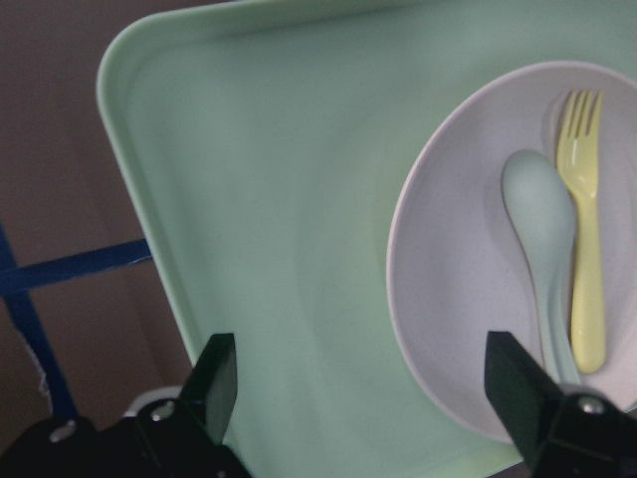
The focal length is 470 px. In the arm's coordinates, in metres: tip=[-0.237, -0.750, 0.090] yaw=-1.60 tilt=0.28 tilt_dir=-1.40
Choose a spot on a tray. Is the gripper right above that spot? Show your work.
Tray: at (269, 123)
Going straight down, the gripper lands at: (311, 293)
Offset right in the image ~ -0.017 m
Offset up in the image ~ 0.082 m
Image right, in the arm's axes = (cos(yaw), sin(yaw)) = (cos(-1.60), sin(-1.60)) = (-0.029, -1.000)
Image up, in the arm's axes = (-sin(yaw), cos(yaw)) = (1.000, -0.029)
Move = offset right * image right + offset up * image up = -0.017 * (-0.029, -1.000) + 0.082 * (1.000, -0.029) = (0.082, 0.015) m
Goal = tip + move = (-0.237, -0.750) + (0.082, 0.015) = (-0.155, -0.735) m
Length of the move = sqrt(0.082**2 + 0.015**2) = 0.083 m
Lined up (within 0.02 m)? 0.083 >= 0.02, so no
